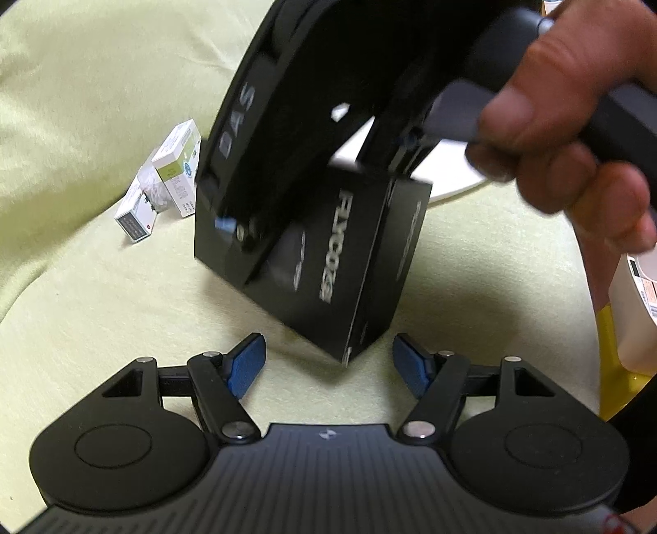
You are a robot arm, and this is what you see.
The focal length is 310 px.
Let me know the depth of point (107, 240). The distance from the camera to point (107, 240) is 315 mm.
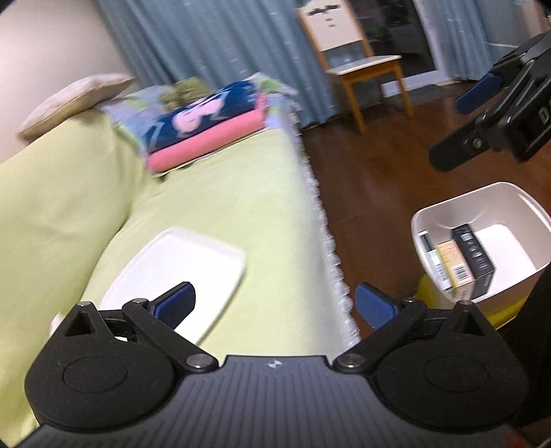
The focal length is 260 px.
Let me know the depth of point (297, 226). The distance from the camera to point (297, 226) is 415 mm.
